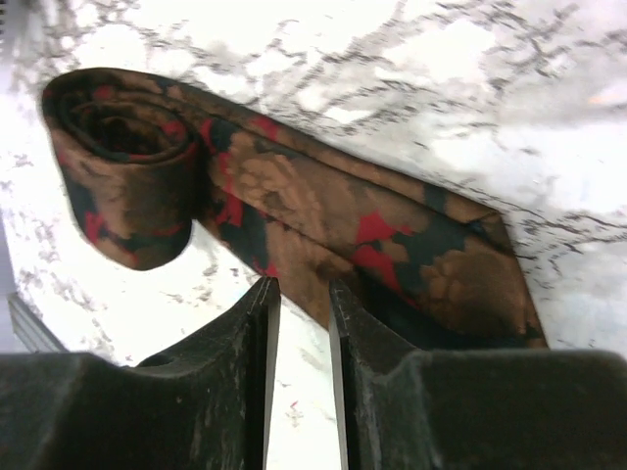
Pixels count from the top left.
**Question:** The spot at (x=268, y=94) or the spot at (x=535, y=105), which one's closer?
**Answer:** the spot at (x=535, y=105)

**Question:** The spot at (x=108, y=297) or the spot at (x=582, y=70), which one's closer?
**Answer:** the spot at (x=582, y=70)

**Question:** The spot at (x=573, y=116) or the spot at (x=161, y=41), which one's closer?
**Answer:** the spot at (x=573, y=116)

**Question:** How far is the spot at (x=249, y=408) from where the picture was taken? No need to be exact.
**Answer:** approx. 89 mm

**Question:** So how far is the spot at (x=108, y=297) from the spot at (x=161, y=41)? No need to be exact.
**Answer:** approx. 233 mm

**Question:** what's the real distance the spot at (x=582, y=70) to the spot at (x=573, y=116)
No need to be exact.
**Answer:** approx. 11 mm

